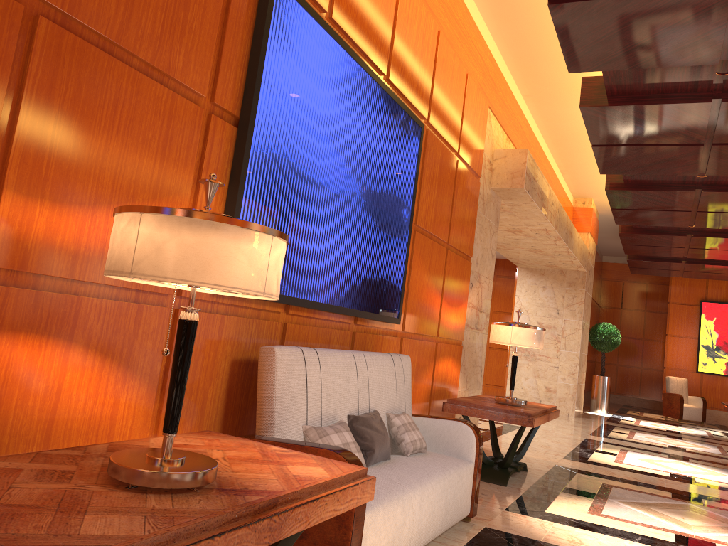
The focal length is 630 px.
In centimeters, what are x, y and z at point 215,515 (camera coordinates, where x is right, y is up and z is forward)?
(-33, -59, 139)

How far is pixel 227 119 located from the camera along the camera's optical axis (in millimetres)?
2693

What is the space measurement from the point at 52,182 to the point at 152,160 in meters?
0.42

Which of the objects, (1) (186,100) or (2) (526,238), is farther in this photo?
(2) (526,238)

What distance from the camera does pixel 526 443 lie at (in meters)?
5.59

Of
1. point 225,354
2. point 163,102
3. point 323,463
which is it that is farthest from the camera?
point 225,354

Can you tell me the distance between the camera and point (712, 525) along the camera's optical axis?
179 inches

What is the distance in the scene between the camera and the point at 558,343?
1202 centimetres

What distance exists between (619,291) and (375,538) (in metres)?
17.3

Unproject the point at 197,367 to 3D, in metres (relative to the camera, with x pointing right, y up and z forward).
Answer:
(-0.68, -0.49, 2.58)

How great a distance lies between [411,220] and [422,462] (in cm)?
172

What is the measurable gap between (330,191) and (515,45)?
4039mm

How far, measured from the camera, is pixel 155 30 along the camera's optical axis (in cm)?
227

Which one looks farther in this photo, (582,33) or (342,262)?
(582,33)

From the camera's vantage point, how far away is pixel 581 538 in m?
3.77

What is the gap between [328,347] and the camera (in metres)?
3.58

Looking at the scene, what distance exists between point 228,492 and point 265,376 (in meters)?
1.09

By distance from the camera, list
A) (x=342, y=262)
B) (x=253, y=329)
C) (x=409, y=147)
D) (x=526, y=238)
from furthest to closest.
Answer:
1. (x=526, y=238)
2. (x=409, y=147)
3. (x=342, y=262)
4. (x=253, y=329)

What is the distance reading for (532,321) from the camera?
40.4 ft

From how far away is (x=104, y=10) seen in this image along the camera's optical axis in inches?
81.1

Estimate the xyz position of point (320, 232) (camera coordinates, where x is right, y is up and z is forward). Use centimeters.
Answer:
(-23, 8, 332)

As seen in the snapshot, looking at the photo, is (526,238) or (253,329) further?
(526,238)

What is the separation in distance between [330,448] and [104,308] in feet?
3.19
